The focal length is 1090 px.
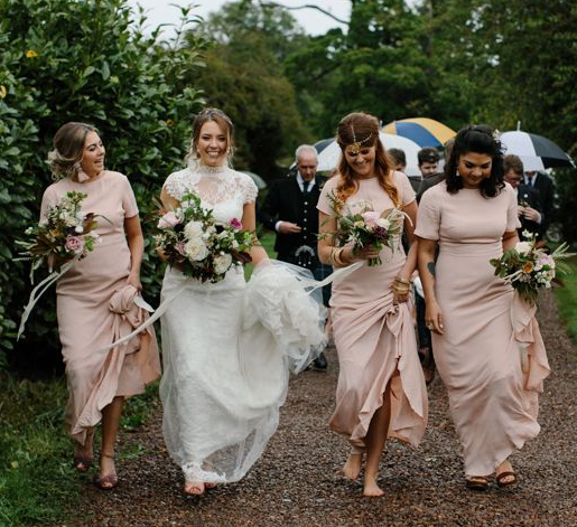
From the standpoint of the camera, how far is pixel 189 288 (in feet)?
22.2

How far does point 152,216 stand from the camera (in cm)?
719

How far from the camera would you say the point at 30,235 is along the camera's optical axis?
7415 millimetres

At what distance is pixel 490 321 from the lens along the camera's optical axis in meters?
6.71

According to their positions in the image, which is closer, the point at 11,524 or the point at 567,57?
the point at 11,524

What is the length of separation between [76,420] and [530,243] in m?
2.97

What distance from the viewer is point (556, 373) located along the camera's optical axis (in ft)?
38.1

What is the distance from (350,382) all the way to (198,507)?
117cm

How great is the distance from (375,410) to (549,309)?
1144 cm

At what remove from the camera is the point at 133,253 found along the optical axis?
7.15 metres

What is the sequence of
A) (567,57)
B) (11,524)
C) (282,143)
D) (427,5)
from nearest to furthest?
(11,524)
(567,57)
(282,143)
(427,5)

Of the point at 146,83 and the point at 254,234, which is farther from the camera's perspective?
the point at 146,83

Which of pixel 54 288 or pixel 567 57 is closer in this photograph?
pixel 54 288

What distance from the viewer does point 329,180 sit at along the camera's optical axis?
275 inches

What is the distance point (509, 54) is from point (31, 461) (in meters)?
18.8

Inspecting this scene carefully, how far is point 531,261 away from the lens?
6518 millimetres

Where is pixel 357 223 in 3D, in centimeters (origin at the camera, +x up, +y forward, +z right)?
(24, 652, 41)

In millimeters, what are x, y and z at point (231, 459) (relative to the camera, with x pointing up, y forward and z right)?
(-1215, 6782, -354)

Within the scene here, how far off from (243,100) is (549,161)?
18.3 metres

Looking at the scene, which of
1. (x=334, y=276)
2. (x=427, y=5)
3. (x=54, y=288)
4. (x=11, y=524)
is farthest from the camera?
(x=427, y=5)

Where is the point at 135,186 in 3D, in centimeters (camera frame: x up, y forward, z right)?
(69, 969, -136)

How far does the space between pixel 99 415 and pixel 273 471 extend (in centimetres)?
128

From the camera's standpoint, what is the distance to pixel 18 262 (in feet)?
27.4
